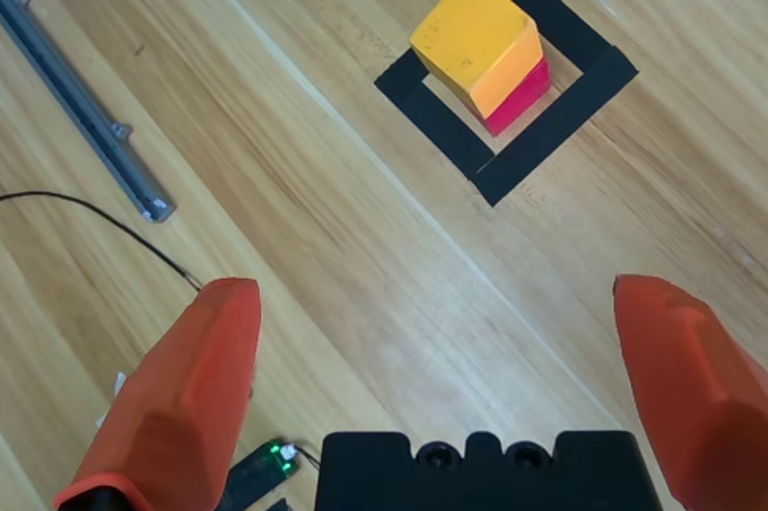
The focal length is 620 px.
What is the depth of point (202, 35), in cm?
39.0
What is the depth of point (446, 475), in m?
0.079
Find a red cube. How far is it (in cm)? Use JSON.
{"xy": [521, 96], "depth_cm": 30.7}
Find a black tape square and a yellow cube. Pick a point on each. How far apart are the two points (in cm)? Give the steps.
Black tape square: pixel (603, 71), depth ≈ 32.2 cm
Yellow cube: pixel (476, 35), depth ≈ 26.0 cm
Gap across the image ≈ 7.3 cm
Depth gap = 32.2 - 26.0 = 6.2 cm
Distance = √(gap across the image² + depth gap²) = √(7.3² + 6.2²) = 9.6 cm
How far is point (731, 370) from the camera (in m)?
0.105
